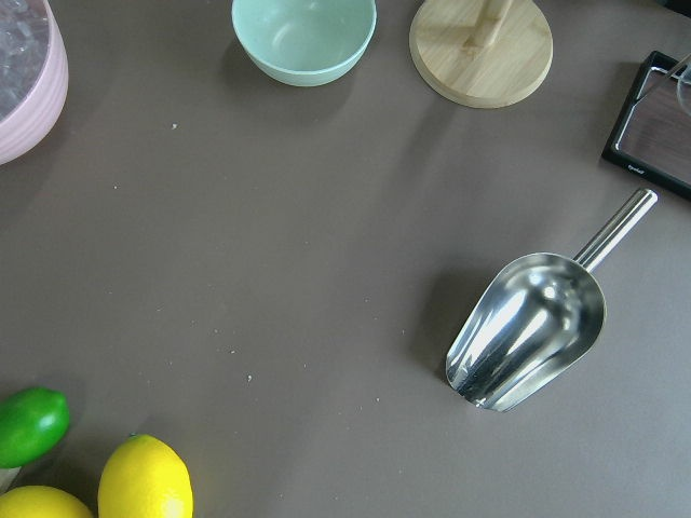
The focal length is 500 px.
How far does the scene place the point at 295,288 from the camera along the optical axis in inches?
18.00

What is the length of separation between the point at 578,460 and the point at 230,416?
30.2cm

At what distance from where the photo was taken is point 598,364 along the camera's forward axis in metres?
0.451

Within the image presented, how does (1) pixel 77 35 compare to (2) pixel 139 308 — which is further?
(1) pixel 77 35

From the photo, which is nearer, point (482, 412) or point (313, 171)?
point (482, 412)

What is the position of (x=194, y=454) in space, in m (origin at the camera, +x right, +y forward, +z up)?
(-0.128, 0.419, -0.166)

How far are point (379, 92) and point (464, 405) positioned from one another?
31.5cm

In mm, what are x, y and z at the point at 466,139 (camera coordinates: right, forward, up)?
(121, 501, 118)

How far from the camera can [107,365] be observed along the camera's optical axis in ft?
1.425

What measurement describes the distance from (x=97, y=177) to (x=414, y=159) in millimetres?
305

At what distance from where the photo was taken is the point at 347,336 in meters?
0.448

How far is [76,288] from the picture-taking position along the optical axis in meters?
0.450

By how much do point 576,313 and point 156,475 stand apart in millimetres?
360

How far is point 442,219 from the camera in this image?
47.9 centimetres

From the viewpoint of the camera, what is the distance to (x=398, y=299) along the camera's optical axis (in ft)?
1.505

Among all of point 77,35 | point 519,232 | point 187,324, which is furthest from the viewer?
point 77,35

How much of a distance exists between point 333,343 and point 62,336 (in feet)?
0.783

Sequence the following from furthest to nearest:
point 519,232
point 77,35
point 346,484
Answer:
point 77,35 → point 519,232 → point 346,484

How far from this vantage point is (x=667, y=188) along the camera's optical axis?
0.493 meters

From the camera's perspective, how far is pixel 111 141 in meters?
0.486

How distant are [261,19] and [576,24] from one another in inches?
13.23

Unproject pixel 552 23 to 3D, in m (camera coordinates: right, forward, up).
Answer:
(0.222, 0.539, 0.254)
